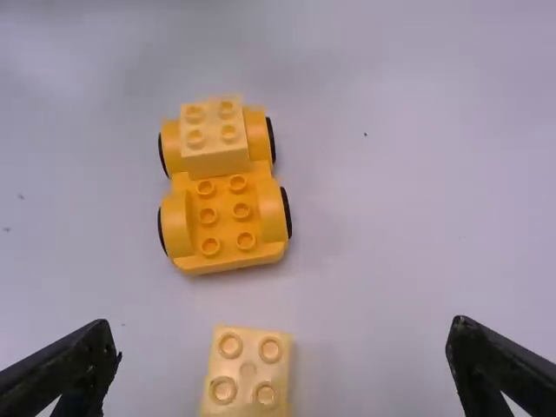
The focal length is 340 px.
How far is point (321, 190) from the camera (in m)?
0.194
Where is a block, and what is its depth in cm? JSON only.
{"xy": [246, 381], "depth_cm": 12.7}
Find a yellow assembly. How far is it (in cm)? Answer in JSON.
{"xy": [224, 219], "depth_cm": 16.3}
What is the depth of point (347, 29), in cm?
26.8
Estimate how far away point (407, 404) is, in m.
0.141
